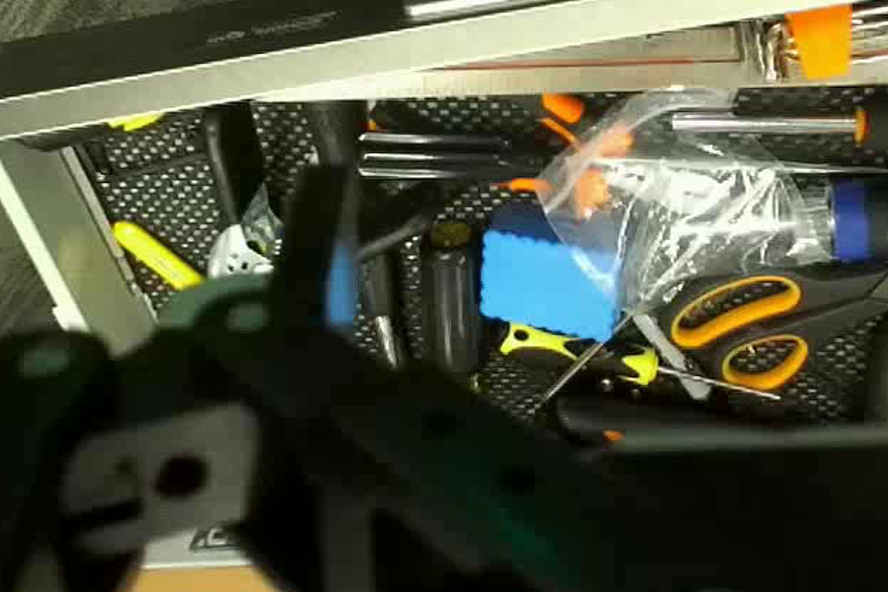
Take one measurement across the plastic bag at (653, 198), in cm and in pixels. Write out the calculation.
True size ~ 10.0 cm
Endpoints: (553, 227), (776, 164)
Size in pixels = sqrt((776 - 553)**2 + (227 - 164)**2) = 232 px
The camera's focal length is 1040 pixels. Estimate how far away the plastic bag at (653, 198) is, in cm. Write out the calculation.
Distance = focal length * true size / size in pixels = 1040 * 10.0 / 232 = 44.8 cm
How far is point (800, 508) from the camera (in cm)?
8.7
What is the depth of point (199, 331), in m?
0.113
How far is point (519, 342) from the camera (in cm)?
51.4
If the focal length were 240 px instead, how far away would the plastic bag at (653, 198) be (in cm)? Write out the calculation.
Distance = focal length * true size / size in pixels = 240 * 10.0 / 232 = 10.3 cm
